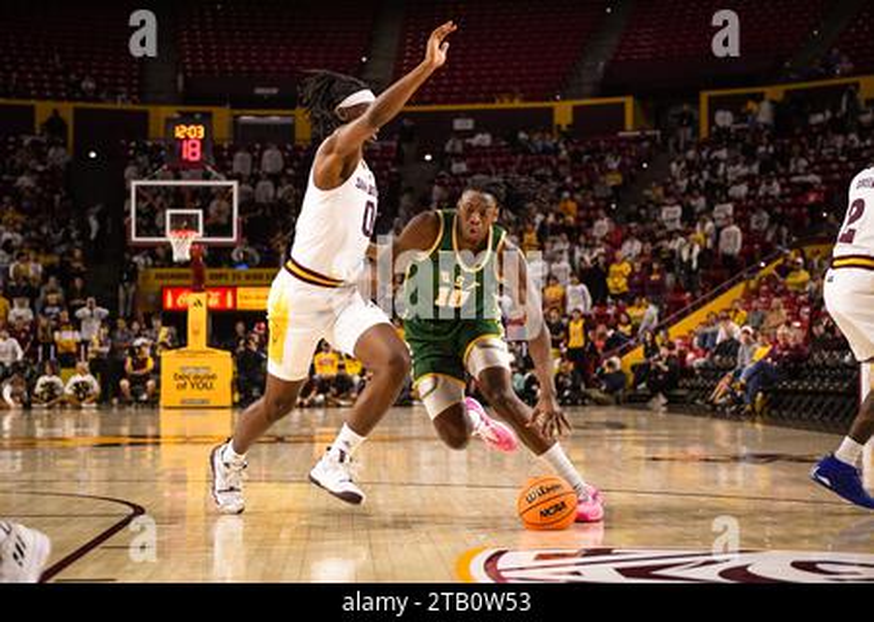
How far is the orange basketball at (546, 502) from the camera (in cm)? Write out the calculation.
Edges: (517, 502), (576, 502)
Physical span ≈ 26.9 cm
Apparent span = 576 - 517 = 59 px
Focal length ≈ 1260 px
Distance from the camera = focal length × physical span / apparent span = 1260 × 26.9 / 59 = 574.5 cm
